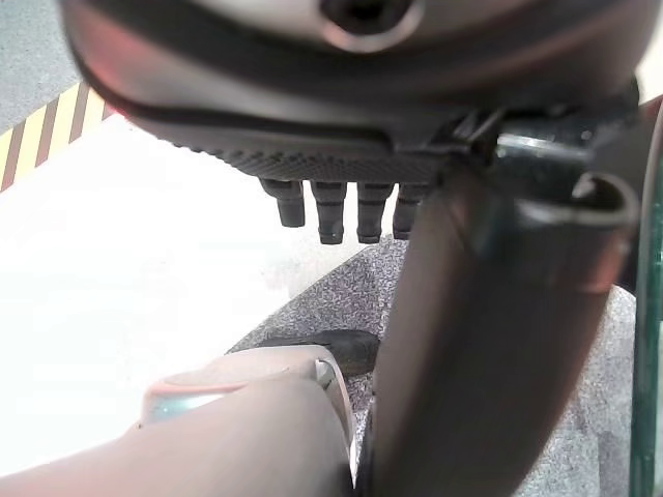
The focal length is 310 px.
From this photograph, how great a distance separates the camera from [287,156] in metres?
0.075

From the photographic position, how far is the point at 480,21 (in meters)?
0.045

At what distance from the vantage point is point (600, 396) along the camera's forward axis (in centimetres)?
50.8

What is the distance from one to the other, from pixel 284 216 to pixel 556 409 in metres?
0.165

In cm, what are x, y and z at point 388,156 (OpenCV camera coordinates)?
(0.9, -2.2, 6.6)

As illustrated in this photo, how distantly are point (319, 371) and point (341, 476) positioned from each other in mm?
66

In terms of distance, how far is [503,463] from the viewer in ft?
0.227

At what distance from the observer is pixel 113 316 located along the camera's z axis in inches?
19.87

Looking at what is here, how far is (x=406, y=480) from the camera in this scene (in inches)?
3.08

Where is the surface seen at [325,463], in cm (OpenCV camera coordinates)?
(-0.5, 4.4, 6.8)

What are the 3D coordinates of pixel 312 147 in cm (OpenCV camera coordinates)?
(-0.7, -2.4, 6.7)

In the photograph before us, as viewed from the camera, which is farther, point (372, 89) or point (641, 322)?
point (641, 322)

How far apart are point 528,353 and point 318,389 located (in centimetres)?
7.4

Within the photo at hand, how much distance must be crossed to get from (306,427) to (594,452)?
24.69 inches

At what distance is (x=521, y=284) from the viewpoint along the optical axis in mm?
60

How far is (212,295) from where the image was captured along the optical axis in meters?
0.519

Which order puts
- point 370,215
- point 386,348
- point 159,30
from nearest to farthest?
point 159,30, point 386,348, point 370,215

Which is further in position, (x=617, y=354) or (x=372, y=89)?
(x=617, y=354)

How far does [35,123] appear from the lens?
52.6cm

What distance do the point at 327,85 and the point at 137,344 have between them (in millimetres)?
581

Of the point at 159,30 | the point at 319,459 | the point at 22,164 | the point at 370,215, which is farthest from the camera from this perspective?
the point at 22,164

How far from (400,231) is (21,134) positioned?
0.709 meters

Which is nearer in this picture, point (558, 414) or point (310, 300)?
point (558, 414)
